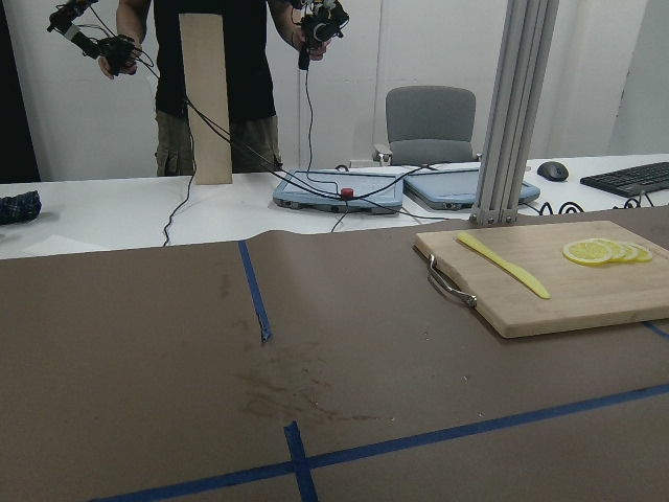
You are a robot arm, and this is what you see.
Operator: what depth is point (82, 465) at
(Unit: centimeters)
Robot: 33.7 centimeters.
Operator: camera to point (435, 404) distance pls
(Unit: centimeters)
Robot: 40.4 centimeters.
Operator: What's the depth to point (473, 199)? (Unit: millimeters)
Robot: 1119 millimeters.
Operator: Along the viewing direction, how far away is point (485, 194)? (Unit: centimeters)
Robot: 73.8 centimeters.
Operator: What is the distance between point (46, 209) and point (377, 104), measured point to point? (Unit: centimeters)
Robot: 194.5 centimeters.
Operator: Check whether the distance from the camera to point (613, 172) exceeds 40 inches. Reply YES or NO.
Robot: YES.
